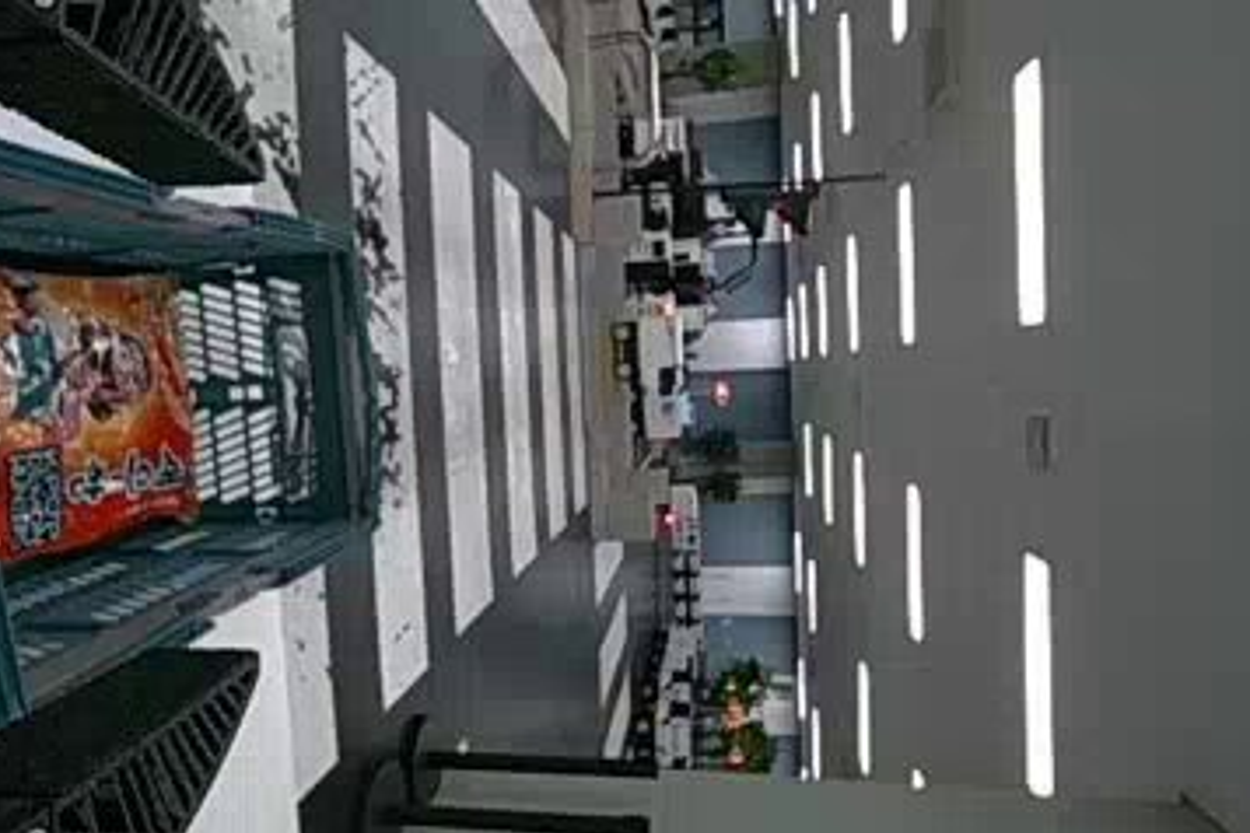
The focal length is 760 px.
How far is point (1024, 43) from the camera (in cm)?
377.3
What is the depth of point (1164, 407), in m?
2.697
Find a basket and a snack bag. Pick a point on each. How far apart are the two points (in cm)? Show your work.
Basket: pixel (26, 211), depth: about 31.1 cm
Snack bag: pixel (75, 414), depth: about 41.2 cm
Difference across the image: about 9.4 cm
Depth difference = 41.2 - 31.1 = 10.1 cm
Total distance = sqrt(difference across the image^2 + depth difference^2) = sqrt(9.4^2 + 10.1^2) = 13.8 cm
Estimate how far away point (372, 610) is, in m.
2.532
